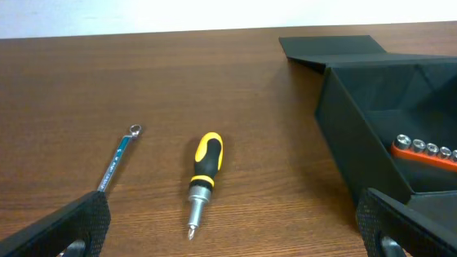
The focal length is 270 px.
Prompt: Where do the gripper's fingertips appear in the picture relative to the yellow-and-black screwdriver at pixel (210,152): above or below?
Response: Below.

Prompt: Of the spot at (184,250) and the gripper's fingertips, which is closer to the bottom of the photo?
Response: The spot at (184,250).

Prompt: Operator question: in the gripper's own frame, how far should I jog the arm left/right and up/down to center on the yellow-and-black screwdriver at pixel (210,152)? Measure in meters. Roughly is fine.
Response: 0.03 meters to the left / 0.10 meters down.

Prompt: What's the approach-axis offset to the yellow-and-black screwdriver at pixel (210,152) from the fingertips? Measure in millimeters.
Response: 168 millimeters.

